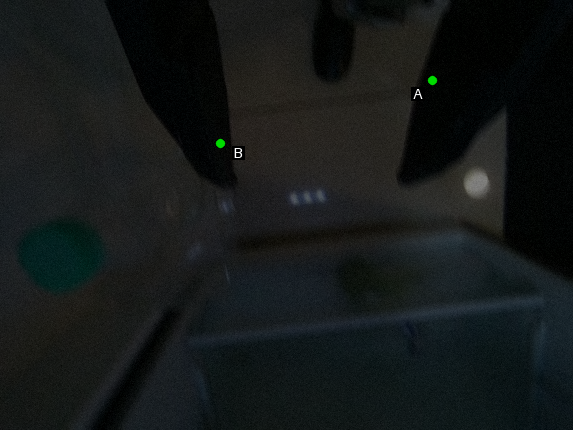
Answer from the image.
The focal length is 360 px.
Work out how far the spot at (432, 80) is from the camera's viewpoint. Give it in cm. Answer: It's roughly 8.6 centimetres from the lens.
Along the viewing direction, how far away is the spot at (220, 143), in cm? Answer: It's about 9.1 centimetres away.
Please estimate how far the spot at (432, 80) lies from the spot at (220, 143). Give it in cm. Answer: It comes to 5.3 centimetres.
